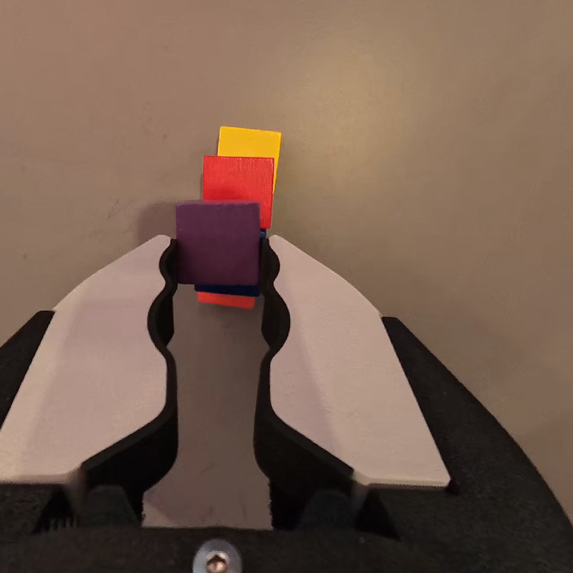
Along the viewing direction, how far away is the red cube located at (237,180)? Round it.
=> Around 15 cm.
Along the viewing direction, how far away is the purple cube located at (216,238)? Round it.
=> Around 12 cm.
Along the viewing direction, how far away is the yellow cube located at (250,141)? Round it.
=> Around 17 cm.
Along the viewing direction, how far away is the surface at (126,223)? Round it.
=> Around 20 cm.
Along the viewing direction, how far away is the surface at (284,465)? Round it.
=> Around 7 cm.
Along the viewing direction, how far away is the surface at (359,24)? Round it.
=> Around 18 cm.
